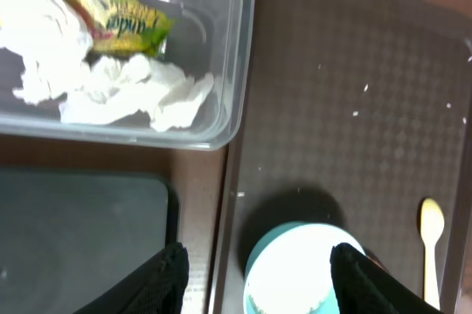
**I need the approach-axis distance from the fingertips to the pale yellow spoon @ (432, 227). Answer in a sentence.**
The fingertips would draw even with the pale yellow spoon @ (432, 227) after a forward move of 190 mm.

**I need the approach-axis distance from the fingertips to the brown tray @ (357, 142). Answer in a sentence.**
The fingertips would draw even with the brown tray @ (357, 142) after a forward move of 209 mm.

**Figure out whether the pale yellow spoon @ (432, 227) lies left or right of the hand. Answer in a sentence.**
The side of the gripper that the pale yellow spoon @ (432, 227) is on is the right.

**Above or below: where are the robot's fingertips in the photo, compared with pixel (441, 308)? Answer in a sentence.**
The robot's fingertips appear above pixel (441, 308) in the photo.

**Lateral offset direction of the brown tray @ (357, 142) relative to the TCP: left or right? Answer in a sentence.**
In this image, the brown tray @ (357, 142) sits on the gripper's right.

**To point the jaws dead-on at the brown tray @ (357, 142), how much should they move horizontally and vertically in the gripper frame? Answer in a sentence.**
The alignment correction needed for the brown tray @ (357, 142) in the gripper frame is 107 mm right and 47 mm down.

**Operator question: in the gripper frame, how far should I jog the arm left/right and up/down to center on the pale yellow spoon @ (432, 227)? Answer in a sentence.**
To center the pale yellow spoon @ (432, 227) on the tool axis, the gripper moves 204 mm right and 147 mm down.

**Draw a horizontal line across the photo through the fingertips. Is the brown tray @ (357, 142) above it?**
Yes.

